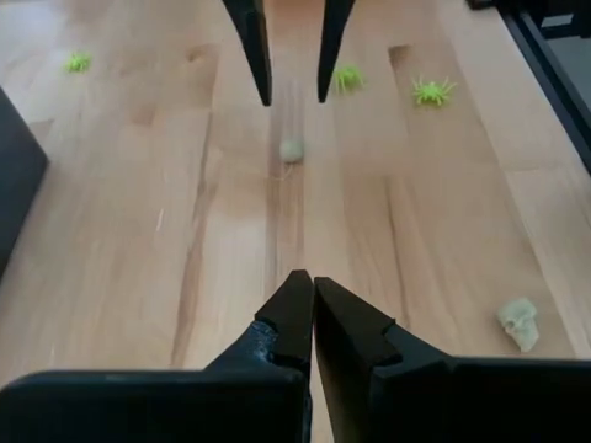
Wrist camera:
The z-distance from the camera to the spot at <124, 135> is 30.3 centimeters.
Between the spot at <287, 288> and the spot at <541, 307>, the nearer to the camera turns out to be the spot at <287, 288>.
The spot at <489, 47> lies at roughly 31.1 centimeters from the camera.
The distance from the spot at <269, 273> to the spot at <505, 23> is 28.0 centimeters.
